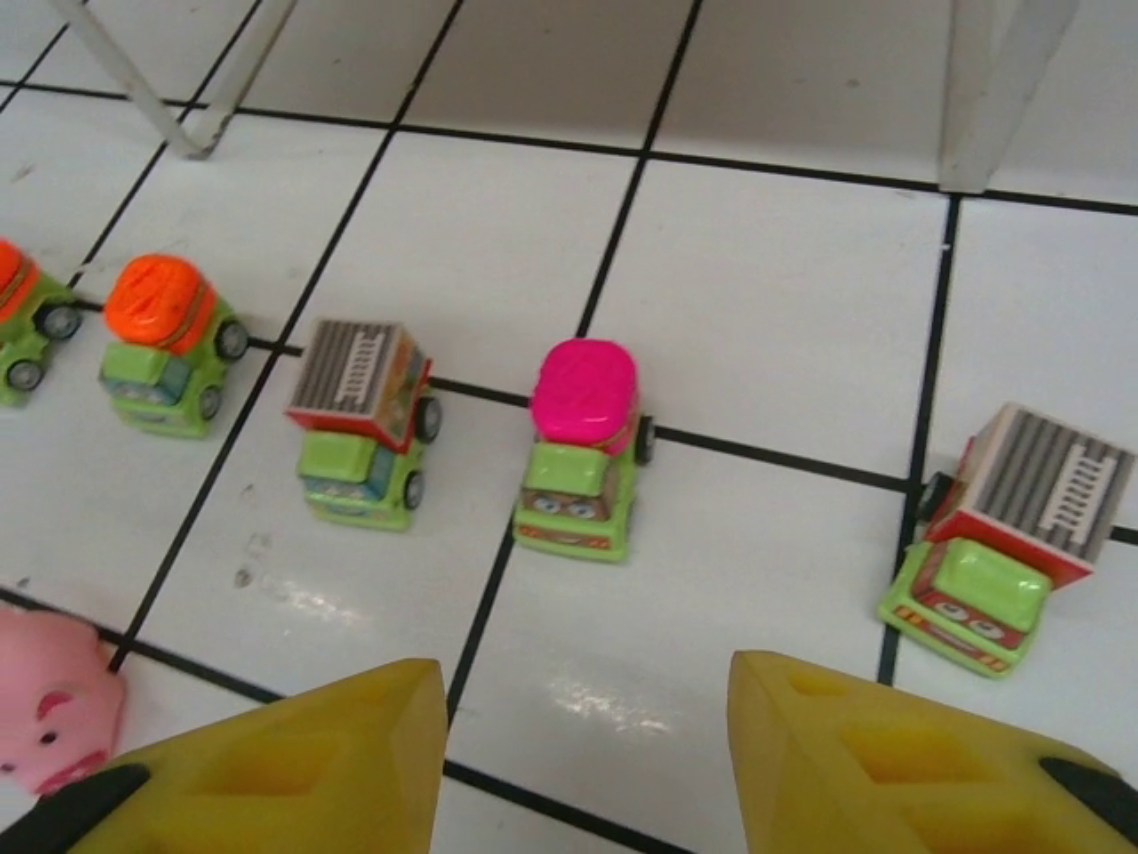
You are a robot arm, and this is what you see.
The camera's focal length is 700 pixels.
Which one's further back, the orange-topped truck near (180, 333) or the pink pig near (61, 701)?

the orange-topped truck

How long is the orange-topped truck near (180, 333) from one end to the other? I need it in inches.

about 2.1 in

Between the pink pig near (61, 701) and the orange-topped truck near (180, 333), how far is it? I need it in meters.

about 0.104 m

